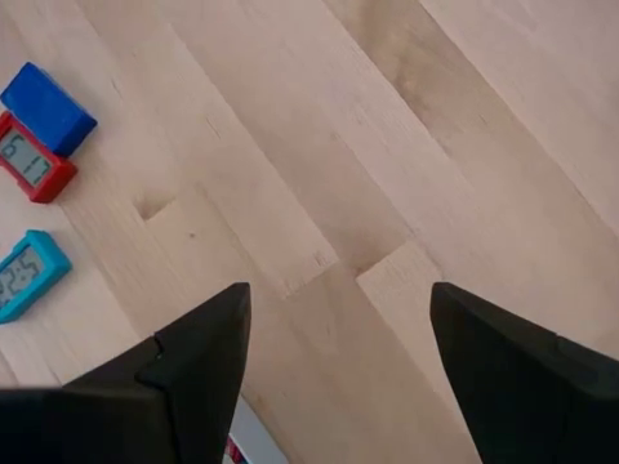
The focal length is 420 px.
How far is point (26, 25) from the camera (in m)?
0.315
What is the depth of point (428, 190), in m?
0.265
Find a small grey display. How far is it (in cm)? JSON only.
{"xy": [30, 163], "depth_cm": 29.2}
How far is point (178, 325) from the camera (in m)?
0.079
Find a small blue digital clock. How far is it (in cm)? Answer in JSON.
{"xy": [18, 281], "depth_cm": 28.6}
